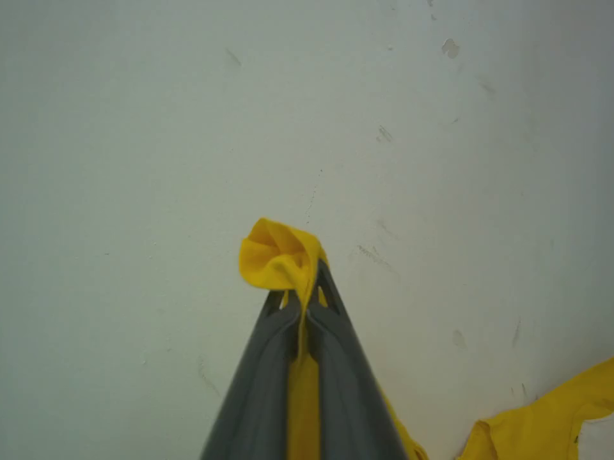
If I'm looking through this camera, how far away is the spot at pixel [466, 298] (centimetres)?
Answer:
24.2
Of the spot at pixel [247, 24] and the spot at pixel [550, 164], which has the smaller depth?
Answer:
spot at pixel [247, 24]
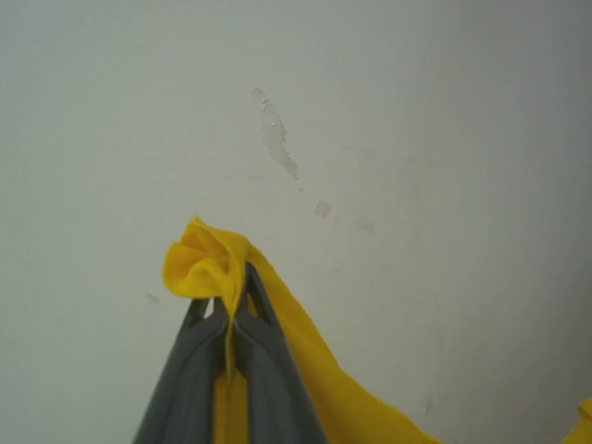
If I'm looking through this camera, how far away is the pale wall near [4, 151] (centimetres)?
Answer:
27.0
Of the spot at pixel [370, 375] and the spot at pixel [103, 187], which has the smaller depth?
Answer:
spot at pixel [103, 187]
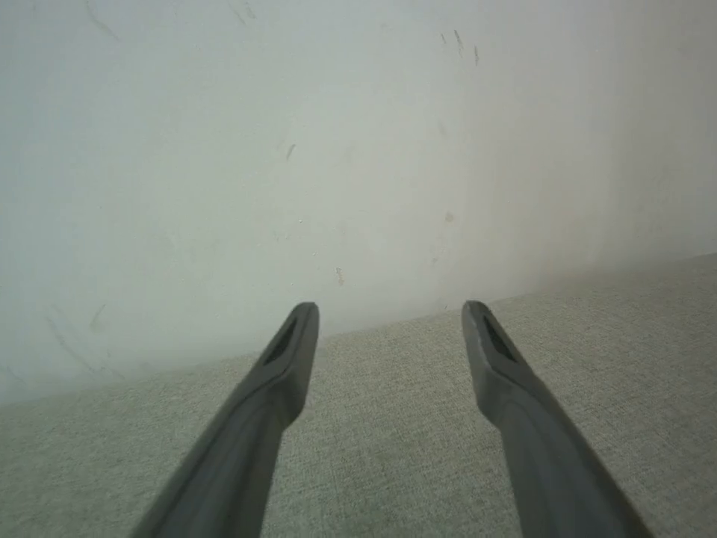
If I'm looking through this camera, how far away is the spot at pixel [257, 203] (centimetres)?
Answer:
35.0
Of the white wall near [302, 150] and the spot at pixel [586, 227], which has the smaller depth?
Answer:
white wall near [302, 150]
